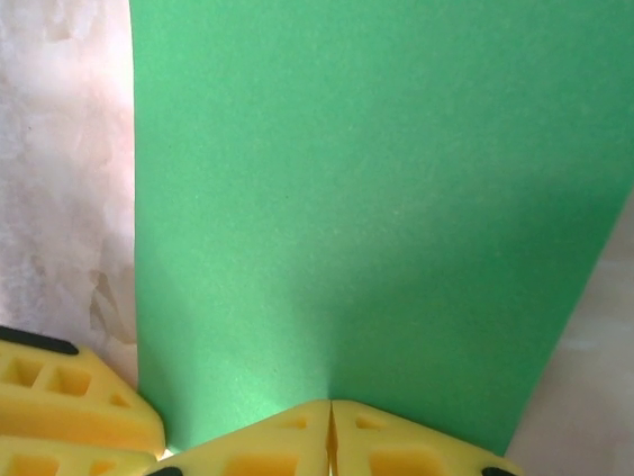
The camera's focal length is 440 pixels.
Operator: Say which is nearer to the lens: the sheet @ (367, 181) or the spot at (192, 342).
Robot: the sheet @ (367, 181)
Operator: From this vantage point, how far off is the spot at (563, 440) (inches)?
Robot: 2.7 inches
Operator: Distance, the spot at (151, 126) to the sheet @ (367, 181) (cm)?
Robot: 5.9 centimeters
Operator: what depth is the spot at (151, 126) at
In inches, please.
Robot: 4.2 inches
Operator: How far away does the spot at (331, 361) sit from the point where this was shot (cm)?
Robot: 8.8 centimeters
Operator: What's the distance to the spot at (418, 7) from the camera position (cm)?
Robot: 6.8 centimeters
